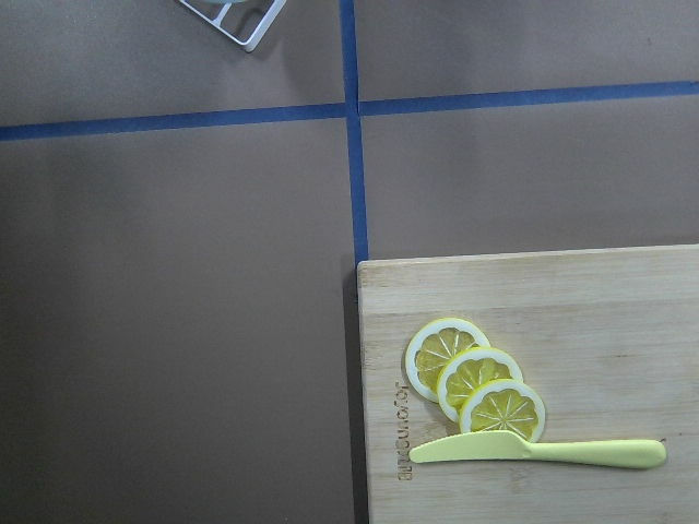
Is the yellow knife @ <536, 450> at less than 20 cm from the camera?
no

Tell me how far into the scene pixel <145, 379> sits, measured from the camera.
The depth is 36.7 cm.

In this picture, how far from the camera is pixel <355, 168>?
Roughly 35.7 cm.

So how far away from us is pixel <332, 46> in this picture?
Estimated at 35.2 cm.

What's the z-distance of pixel <120, 27> from the camera?
Close to 35.4 cm.

depth from camera for pixel <96, 74>
Close to 35.6 cm.

distance camera pixel <630, 190>
About 35.4 cm from the camera.

